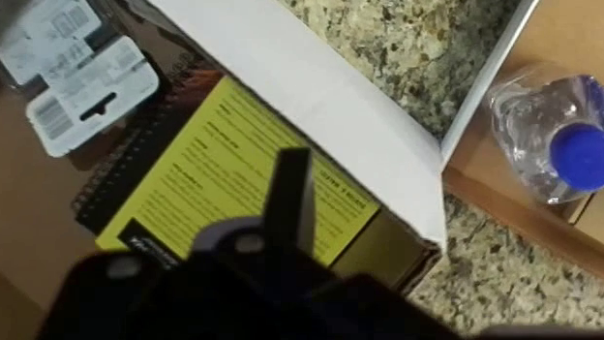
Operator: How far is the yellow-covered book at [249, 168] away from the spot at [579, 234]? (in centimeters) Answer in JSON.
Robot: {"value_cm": 23.7}
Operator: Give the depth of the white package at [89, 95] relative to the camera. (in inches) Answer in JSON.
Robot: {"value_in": 20.7}
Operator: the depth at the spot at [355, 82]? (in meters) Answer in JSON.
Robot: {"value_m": 0.456}
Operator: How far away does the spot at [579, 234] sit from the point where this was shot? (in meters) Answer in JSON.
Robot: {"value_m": 0.492}
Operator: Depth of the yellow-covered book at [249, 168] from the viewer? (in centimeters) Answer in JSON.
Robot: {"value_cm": 49.5}
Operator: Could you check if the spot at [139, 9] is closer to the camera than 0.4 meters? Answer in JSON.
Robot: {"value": false}
